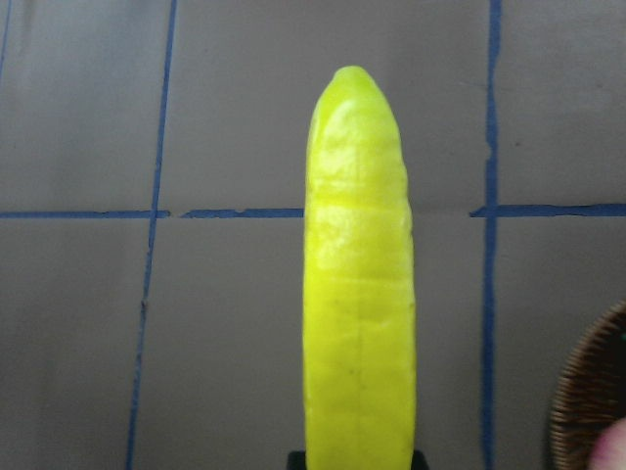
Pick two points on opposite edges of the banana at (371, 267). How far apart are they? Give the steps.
Actual size ≈ 3.4 cm
Edge pixels: (304, 267), (413, 267)
Size in pixels = 413 - 304 = 109 px
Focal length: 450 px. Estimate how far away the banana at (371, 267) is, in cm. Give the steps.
Distance = focal length · actual size / size in pixels = 450 · 3.4 / 109 = 14.0 cm
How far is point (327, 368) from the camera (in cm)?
13.5
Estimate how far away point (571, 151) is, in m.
0.37
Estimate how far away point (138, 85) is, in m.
0.61
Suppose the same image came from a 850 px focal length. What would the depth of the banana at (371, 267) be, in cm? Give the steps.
Distance = focal length · actual size / size in pixels = 850 · 3.4 / 109 = 26.5 cm
